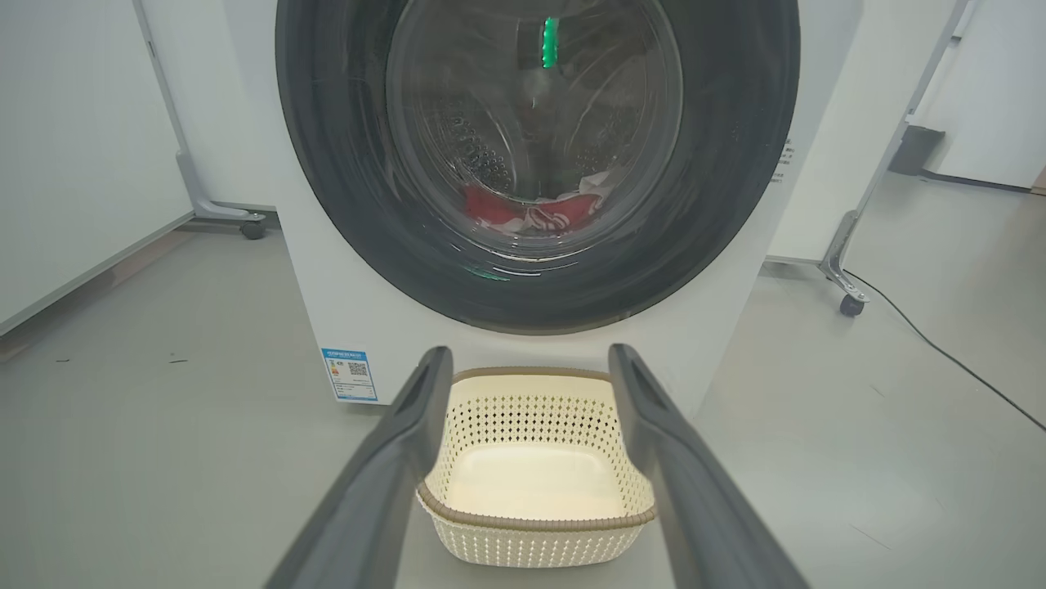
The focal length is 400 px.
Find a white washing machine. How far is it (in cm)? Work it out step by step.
Position in the image: (528, 154)
Opposite edges: (276, 207), (784, 207)
Size in pixels = 784 - 276 = 508 px
Real size ≈ 53.8 cm
Depth = focal length · real size / size in pixels = 400 · 53.8 / 508 = 42.4 cm
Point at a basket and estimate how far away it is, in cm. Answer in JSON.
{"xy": [535, 493], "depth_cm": 51.4}
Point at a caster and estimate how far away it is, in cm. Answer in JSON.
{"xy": [851, 305], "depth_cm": 99.2}
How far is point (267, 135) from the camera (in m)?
0.384
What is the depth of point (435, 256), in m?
0.442
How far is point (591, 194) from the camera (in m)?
0.469
